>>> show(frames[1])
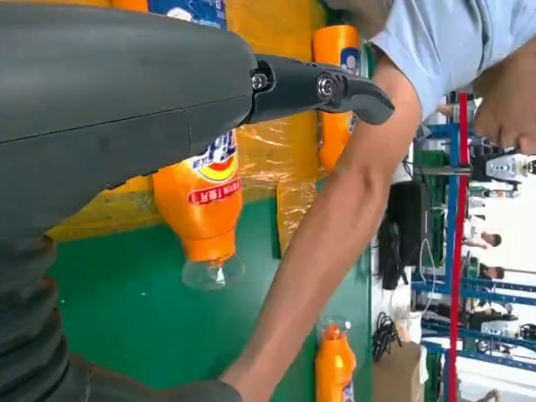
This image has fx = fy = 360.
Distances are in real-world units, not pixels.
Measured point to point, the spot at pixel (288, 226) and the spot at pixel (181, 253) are 0.233 meters apart.
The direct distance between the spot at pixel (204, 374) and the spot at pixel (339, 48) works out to 0.551 meters.
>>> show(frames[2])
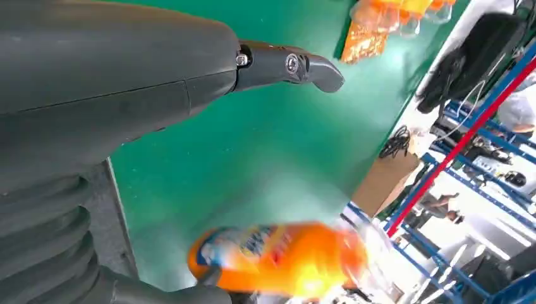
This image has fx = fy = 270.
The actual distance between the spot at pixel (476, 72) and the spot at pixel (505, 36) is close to 0.119 meters.
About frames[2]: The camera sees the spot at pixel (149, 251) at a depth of 0.448 meters.
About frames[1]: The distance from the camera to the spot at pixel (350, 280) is 0.886 meters.
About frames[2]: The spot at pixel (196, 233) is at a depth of 0.513 meters.
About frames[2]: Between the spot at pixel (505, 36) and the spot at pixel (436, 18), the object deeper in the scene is the spot at pixel (505, 36).
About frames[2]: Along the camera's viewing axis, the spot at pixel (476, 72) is 0.829 meters out.
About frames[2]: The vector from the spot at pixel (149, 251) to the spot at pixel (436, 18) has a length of 0.634 meters.
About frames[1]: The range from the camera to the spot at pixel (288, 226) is 0.614 meters.
